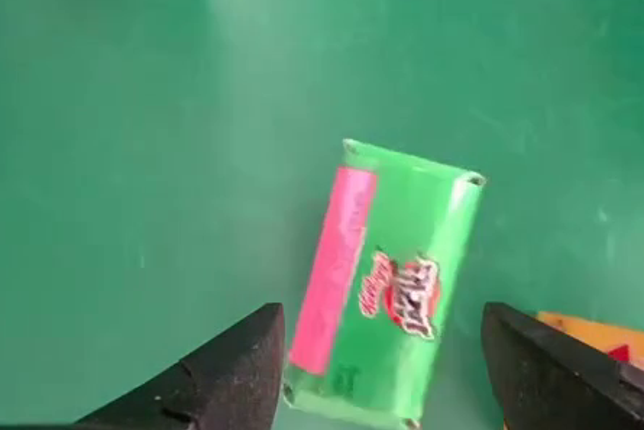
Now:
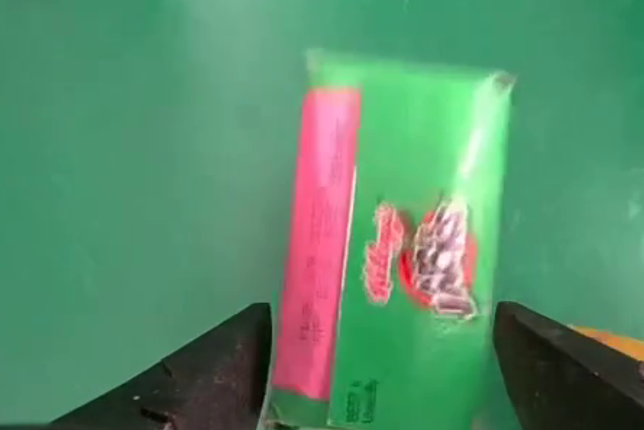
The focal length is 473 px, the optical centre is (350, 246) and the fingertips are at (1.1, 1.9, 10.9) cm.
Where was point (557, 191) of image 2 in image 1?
[537, 198]
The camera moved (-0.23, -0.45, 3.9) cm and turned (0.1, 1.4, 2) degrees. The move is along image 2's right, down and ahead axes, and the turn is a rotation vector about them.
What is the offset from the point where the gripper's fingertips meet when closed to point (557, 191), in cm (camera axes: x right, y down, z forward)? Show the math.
In image 1: (537, 198)
Lens distortion: small
Without the rotation = (537, 198) rotated by (-0.1, -1.4, -2) degrees = (522, 193)
Disparity in x = 522 - 557 = -35 px
Pixels from centre = 522 - 350 = 172 px
Depth = (focal length · move right - pixels from centre · move ahead) / disparity = (473 · (-0.23) - 172 · 3.9) / (-35) = (-108.79 - 670.8) / (-35) = -779.59 / (-35) = 22.3 cm
Right of the camera = (x - centre x) · depth / focal length = (557 - 350) · 22.3 / 473 = 9.8 cm
Down from the camera = (y - centre y) · depth / focal length = (191 - 246) · 22.3 / 473 = -2.6 cm
From the fingertips = (right, down, depth) - fingertips = (9.8, -2.6, 22.3) - (1.1, 1.9, 10.9) = (8.7, -4.5, 11.4) cm
Between the fingers? no
